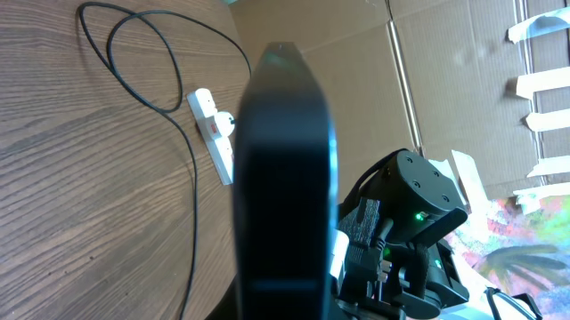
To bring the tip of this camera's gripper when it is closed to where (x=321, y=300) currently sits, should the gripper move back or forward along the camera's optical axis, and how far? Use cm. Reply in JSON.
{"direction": "back", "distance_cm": 4.4}

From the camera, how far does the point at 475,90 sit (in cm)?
80.4

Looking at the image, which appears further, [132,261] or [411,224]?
[132,261]

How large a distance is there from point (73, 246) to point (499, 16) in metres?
1.007

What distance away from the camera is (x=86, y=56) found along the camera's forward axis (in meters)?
0.387

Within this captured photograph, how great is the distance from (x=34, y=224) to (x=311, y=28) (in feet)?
2.659

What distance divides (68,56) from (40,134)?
0.116 metres

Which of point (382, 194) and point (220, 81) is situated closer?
point (382, 194)

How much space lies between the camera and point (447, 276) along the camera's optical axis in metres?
0.264

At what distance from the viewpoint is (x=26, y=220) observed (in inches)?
10.96

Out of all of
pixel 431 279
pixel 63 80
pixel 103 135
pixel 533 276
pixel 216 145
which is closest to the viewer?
pixel 431 279

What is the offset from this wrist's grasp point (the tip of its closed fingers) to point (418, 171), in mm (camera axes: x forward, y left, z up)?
(121, -100, 26)

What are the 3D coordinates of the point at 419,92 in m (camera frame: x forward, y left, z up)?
(0.842, -0.392, 0.201)

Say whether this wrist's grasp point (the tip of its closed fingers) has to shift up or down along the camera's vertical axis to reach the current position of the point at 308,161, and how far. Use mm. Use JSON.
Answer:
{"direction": "up", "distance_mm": 34}

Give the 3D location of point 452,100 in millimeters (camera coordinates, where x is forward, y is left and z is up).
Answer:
(827, -481, 172)

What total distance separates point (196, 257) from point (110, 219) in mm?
171

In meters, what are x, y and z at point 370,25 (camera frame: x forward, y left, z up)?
(0.822, -0.240, 0.387)

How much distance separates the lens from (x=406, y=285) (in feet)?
0.786

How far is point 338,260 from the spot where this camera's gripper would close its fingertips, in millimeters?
52

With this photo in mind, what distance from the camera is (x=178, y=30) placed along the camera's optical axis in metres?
0.609

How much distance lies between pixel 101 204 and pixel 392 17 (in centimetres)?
82.5

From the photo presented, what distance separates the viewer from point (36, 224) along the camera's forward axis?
11.24 inches

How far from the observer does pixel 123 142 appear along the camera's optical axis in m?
0.407

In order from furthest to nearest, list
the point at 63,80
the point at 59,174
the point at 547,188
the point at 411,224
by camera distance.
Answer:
1. the point at 547,188
2. the point at 63,80
3. the point at 59,174
4. the point at 411,224

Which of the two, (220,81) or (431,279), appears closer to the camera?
(431,279)

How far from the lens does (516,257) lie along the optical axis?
0.929 metres

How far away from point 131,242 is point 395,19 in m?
0.831
